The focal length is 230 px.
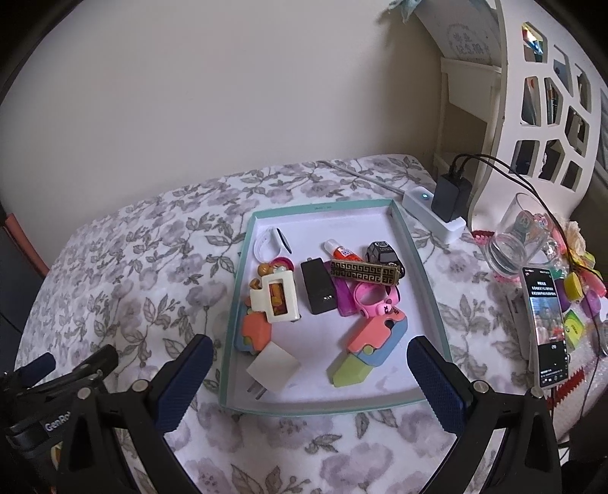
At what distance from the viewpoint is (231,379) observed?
221mm

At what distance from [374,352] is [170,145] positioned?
0.639 metres

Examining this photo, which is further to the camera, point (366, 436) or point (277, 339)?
point (277, 339)

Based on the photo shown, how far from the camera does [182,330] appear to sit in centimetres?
27.5

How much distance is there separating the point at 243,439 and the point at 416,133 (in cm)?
68.2

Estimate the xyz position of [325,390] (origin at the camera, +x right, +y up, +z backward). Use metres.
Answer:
(0.017, -0.121, -0.210)

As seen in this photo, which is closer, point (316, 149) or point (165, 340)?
point (165, 340)

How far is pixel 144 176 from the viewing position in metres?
0.519

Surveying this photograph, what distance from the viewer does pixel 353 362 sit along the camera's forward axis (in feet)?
0.690

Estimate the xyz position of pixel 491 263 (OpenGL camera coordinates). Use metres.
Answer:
(0.285, 0.007, -0.284)

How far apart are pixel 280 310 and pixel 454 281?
227 millimetres

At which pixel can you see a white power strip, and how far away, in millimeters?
(429, 216), 321 millimeters

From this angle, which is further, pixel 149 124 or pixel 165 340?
pixel 149 124

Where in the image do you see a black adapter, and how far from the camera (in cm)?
(450, 198), 27.0 cm

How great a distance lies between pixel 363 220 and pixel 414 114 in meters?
0.357

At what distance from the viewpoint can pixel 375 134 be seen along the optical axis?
19.13 inches

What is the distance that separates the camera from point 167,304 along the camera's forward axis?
0.997 ft

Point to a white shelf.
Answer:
[532,95]

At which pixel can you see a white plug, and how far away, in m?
[271,366], 0.207 m

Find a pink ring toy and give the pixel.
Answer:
(374, 299)

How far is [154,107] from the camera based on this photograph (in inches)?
15.15

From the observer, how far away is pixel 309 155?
1.722 ft

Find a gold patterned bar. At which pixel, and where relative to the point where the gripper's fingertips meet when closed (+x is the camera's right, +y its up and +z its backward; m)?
[364,273], offset (0.059, 0.031, -0.116)
